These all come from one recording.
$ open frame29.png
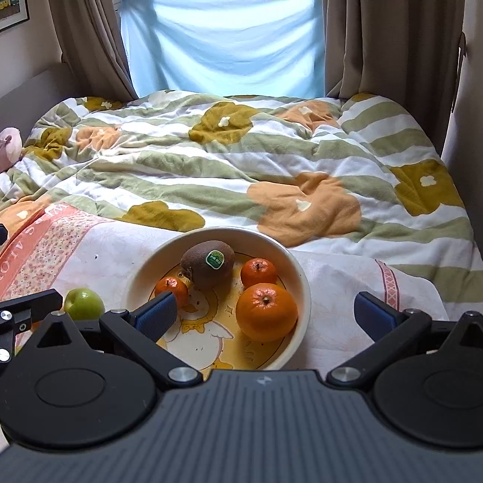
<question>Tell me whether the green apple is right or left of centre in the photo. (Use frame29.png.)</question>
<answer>Left.</answer>
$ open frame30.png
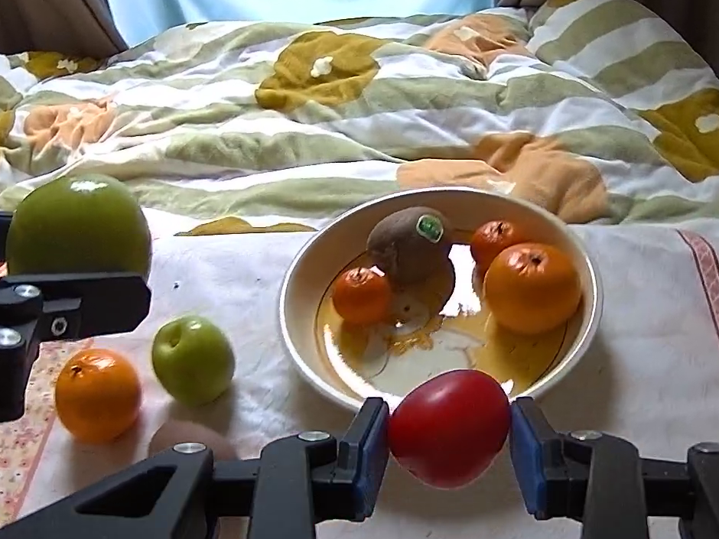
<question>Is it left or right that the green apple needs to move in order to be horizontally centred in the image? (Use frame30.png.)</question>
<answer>Right.</answer>
